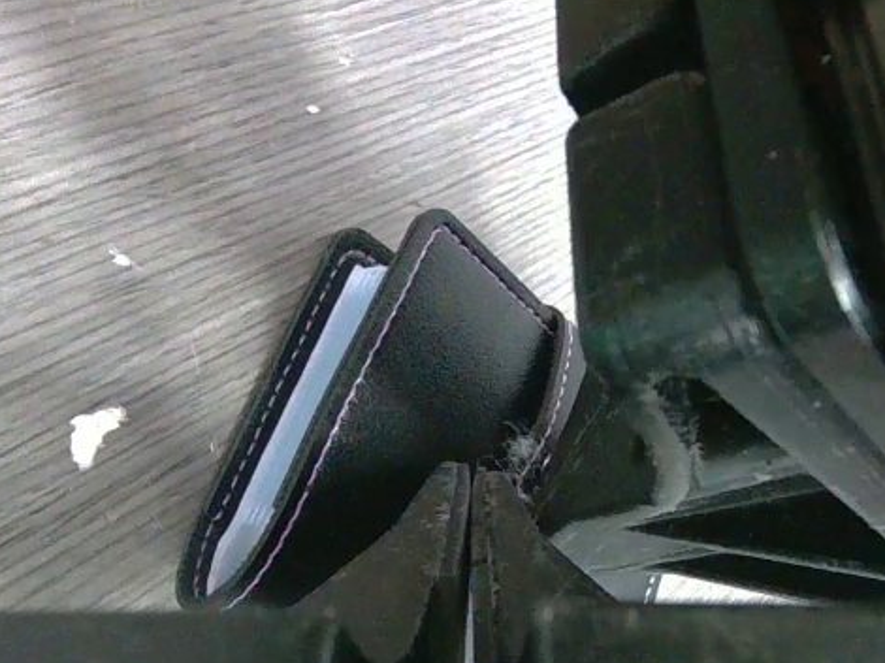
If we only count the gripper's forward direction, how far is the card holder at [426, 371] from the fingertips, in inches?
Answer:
0.5 inches
